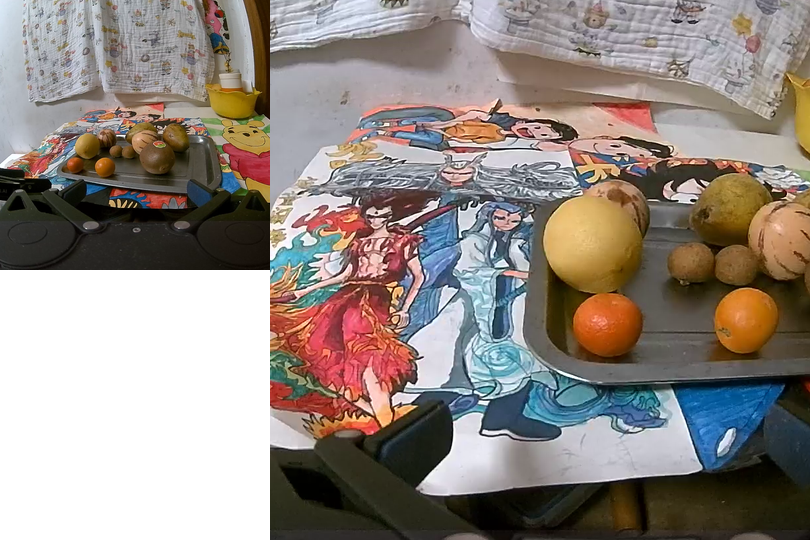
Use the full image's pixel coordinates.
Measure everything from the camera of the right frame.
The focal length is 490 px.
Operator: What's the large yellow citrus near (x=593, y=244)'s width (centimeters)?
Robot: Around 5.7 cm, I'd say.
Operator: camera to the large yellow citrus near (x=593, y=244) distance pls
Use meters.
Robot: Approximately 0.263 m.
